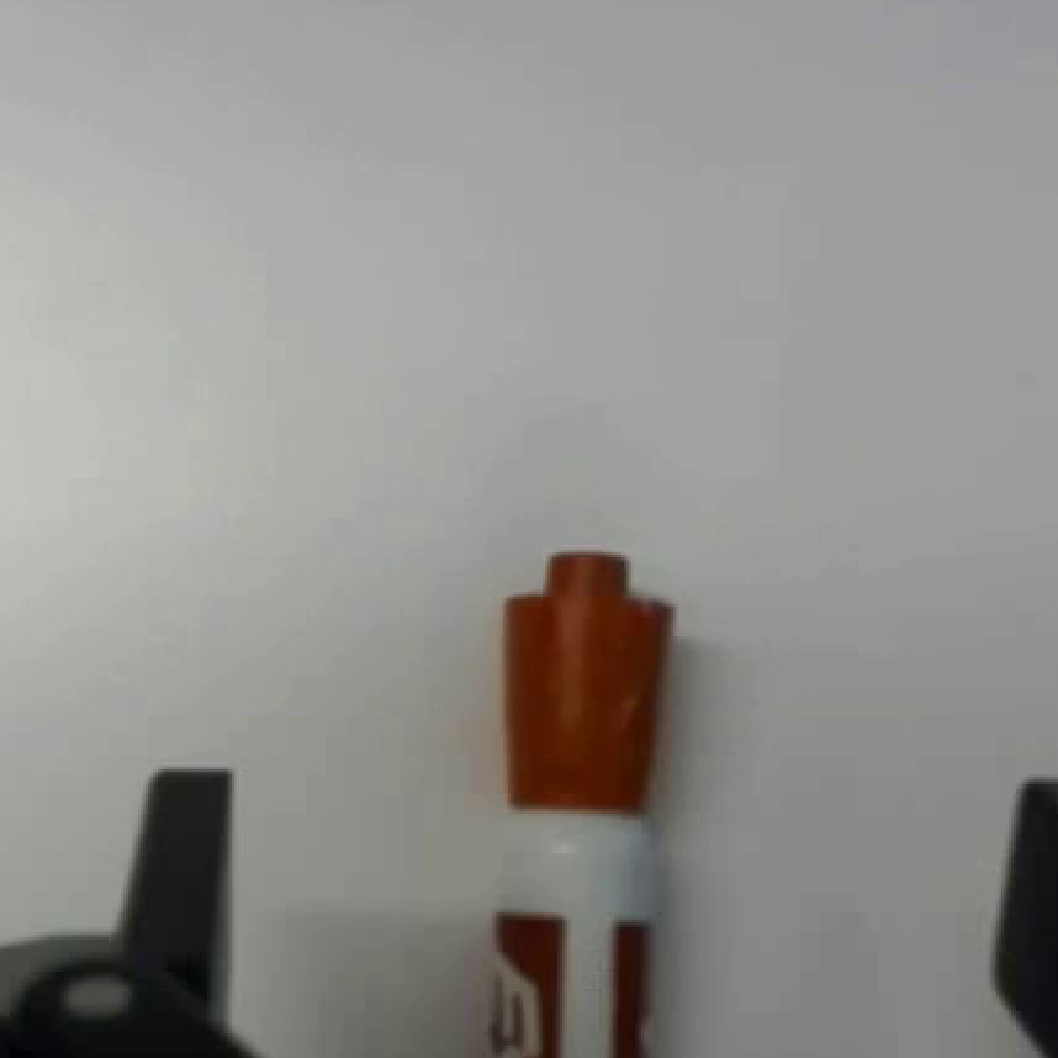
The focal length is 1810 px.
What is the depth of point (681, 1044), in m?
0.204
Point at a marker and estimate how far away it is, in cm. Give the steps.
Pixel: (590, 635)
Opposite edges: (502, 900), (652, 908)
Size in the image = √((652 − 502)² + (908 − 900)²) = 150 px
True size ≈ 1.6 cm
Distance from the camera = focal length × true size / size in the image = 1810 × 1.6 / 150 = 19.3 cm
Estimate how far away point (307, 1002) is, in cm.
20.3
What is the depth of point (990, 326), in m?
0.212
